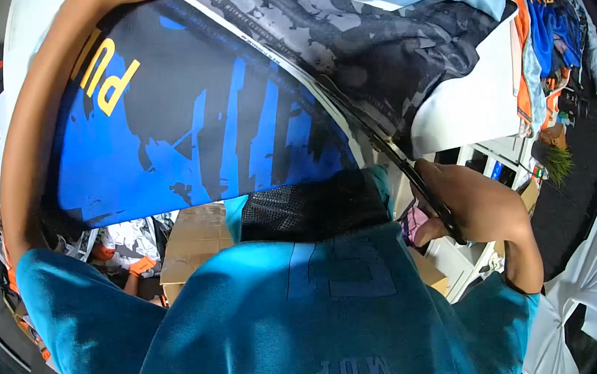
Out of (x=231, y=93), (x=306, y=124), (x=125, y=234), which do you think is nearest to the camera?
(x=231, y=93)

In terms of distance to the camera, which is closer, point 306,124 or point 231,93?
point 231,93

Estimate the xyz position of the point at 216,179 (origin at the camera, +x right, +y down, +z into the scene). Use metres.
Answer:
(-0.068, -0.006, 0.179)

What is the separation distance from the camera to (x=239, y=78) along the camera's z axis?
141 millimetres

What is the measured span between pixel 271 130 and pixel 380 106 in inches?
3.31

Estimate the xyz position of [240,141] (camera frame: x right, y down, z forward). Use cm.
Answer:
(-4.4, -3.4, 16.6)

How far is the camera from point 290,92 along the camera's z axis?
155mm

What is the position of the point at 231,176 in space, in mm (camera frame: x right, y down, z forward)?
(-55, -8, 181)

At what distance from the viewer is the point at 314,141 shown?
18.5 cm

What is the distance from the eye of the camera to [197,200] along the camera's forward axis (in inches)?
7.34

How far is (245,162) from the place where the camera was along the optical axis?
0.177m

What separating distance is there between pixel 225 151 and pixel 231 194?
42 mm

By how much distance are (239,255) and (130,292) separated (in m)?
1.021

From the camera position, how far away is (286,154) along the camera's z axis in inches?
7.19

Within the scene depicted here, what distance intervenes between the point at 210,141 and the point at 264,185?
0.202ft

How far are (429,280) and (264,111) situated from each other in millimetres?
1180

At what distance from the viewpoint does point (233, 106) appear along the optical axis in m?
0.148

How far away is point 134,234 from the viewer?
945 millimetres

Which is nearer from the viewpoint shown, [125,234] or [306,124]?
[306,124]

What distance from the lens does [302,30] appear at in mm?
137

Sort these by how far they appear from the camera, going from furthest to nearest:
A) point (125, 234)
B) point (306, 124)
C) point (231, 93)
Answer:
point (125, 234) > point (306, 124) > point (231, 93)

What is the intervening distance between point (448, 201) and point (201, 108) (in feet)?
0.688
